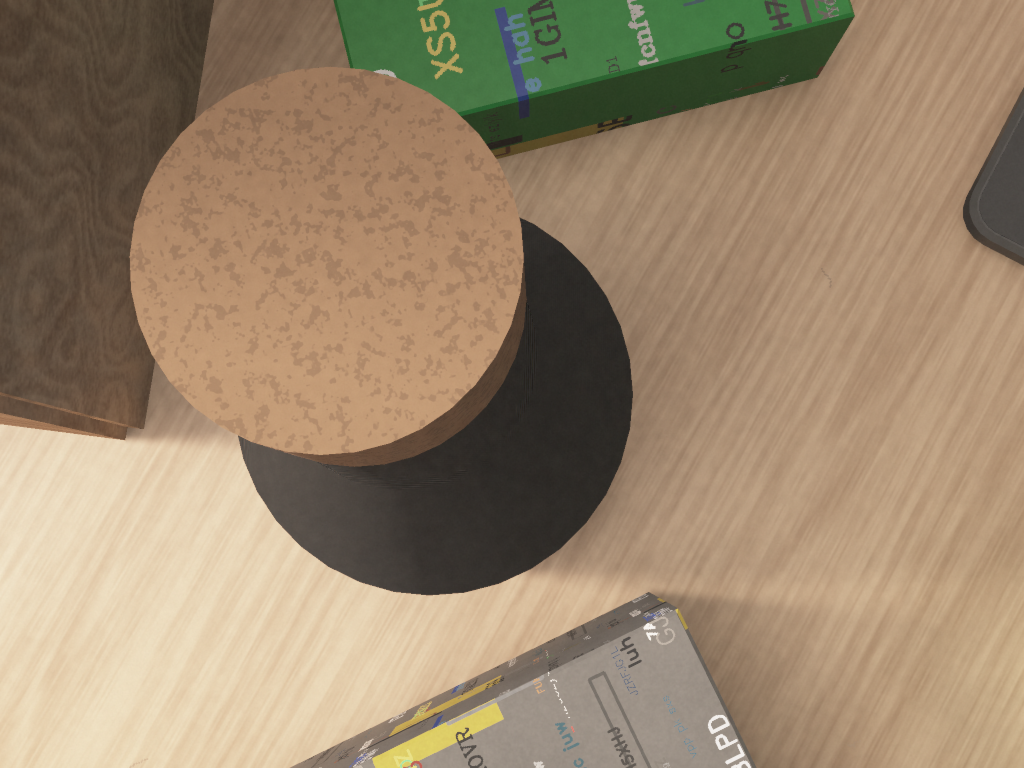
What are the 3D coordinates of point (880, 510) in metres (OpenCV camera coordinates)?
(0.095, 0.032, 0.319)

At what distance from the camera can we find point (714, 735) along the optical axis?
245mm

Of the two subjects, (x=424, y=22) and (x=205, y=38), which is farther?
(x=205, y=38)

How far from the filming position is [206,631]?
32.0cm

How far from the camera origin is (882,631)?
0.316 meters

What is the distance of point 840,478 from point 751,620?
1.70 inches

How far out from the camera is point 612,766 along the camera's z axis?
245 millimetres

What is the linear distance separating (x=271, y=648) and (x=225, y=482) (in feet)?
0.146

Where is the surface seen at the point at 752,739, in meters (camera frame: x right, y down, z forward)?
(0.061, 0.090, 0.314)

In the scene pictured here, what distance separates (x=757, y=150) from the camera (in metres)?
0.331

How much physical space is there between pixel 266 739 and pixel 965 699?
17.7 centimetres

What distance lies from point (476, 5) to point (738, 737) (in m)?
0.175

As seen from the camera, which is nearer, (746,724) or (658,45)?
(658,45)

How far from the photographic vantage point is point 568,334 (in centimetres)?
16.0

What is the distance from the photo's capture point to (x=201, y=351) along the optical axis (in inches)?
3.69

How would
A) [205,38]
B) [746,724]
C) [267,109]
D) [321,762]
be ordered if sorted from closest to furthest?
[267,109], [321,762], [746,724], [205,38]

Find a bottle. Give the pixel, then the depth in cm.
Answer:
(381, 331), 9.4 cm

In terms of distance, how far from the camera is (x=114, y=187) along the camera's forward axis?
0.285m
